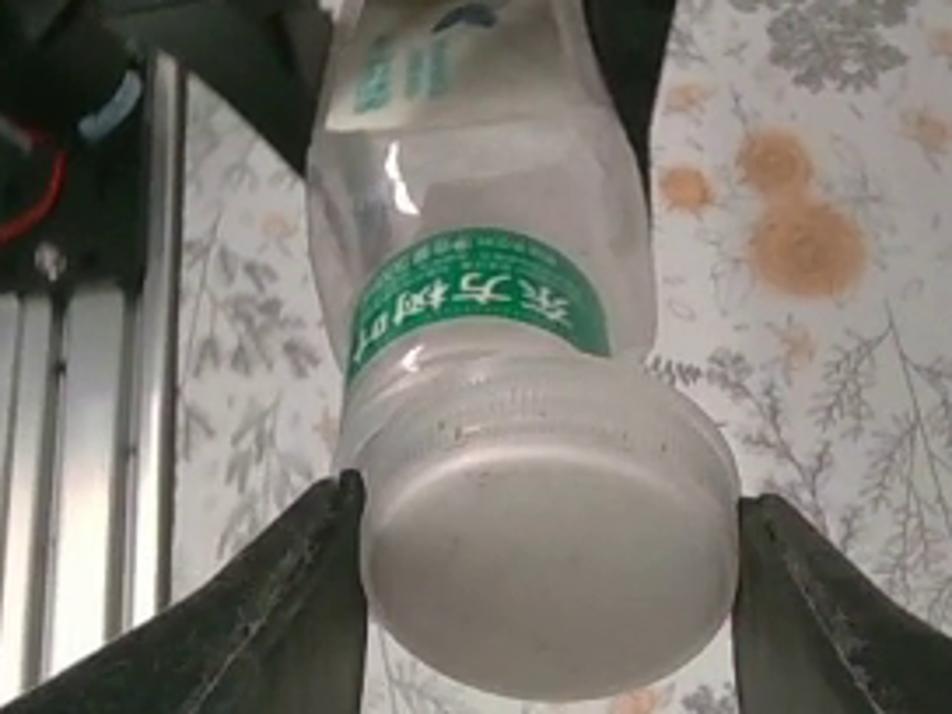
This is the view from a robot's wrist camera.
the white cap at [551, 491] is the destination; in depth from the camera, the white-and-green label at [481, 271] goes closer
Sliding the white-and-green label at [481, 271] over to the white cap at [551, 491] would move it in the image in this vertical direction: down.
